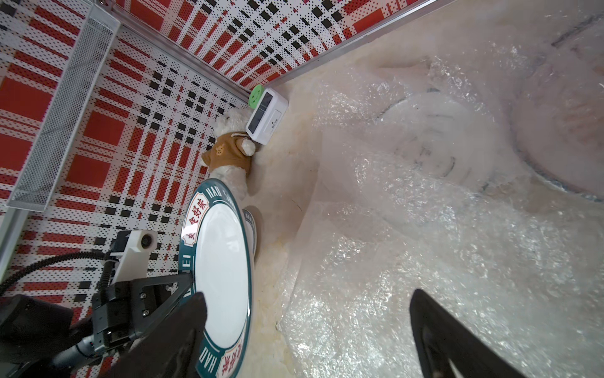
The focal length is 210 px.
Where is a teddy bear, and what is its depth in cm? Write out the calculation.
Position in the image: (227, 160)
Opposite edges: (211, 148), (251, 156)
Size in the image = √((251 - 211)² + (156 - 148)²) = 41 px
Physical size ≈ 12.6 cm
Depth = focal length · physical size / size in the image = 210 · 12.6 / 41 = 64.5 cm
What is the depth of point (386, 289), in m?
0.275
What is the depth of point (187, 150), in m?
0.729
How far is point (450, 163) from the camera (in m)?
0.266
